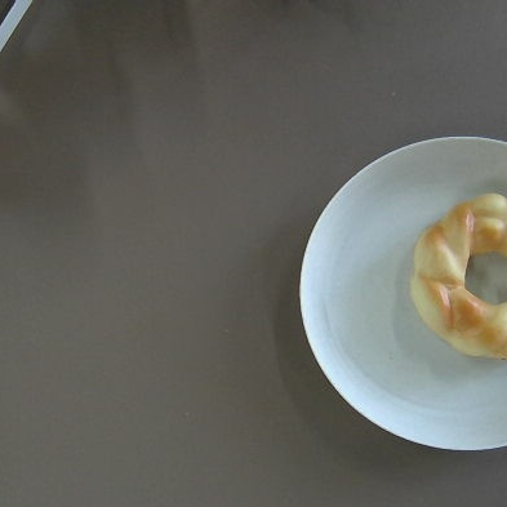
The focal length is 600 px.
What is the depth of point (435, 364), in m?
0.40
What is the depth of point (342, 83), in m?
0.44
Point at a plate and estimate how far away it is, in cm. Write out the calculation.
Position in the image: (435, 396)
Edges: (460, 137), (460, 449)
Size in pixels = 449 − 137 = 312 px
Actual size ≈ 20.3 cm
Depth = focal length × actual size / size in pixels = 600 × 20.3 / 312 = 39.0 cm
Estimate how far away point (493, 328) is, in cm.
37.2
